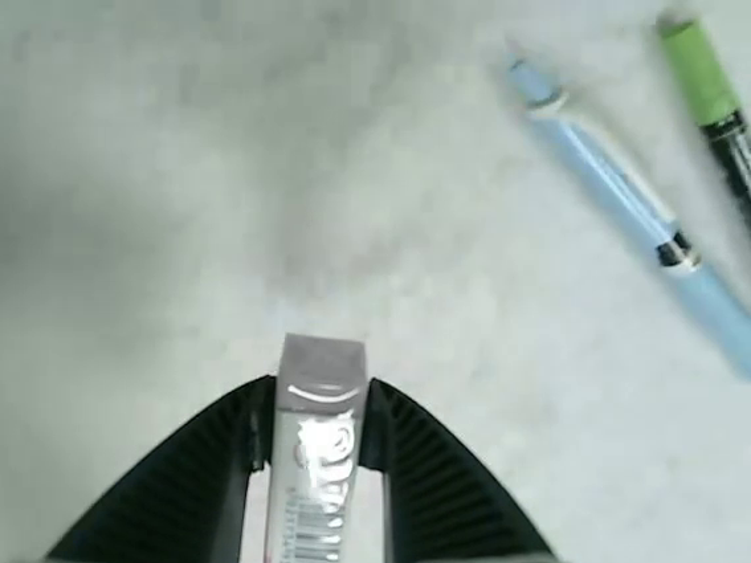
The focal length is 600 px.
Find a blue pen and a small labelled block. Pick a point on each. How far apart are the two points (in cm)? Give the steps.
Blue pen: at (620, 198), depth ≈ 16.5 cm
Small labelled block: at (313, 492), depth ≈ 13.0 cm
Gap across the image ≈ 10.9 cm
Depth gap = 16.5 − 13.0 = 3.5 cm
Straight-line distance = √(gap across the image² + depth gap²) = √(10.9² + 3.5²) = 11.4 cm
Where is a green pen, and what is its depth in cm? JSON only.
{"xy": [703, 73], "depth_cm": 15.0}
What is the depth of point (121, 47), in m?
0.153
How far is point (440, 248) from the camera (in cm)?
17.4
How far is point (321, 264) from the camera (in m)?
0.176
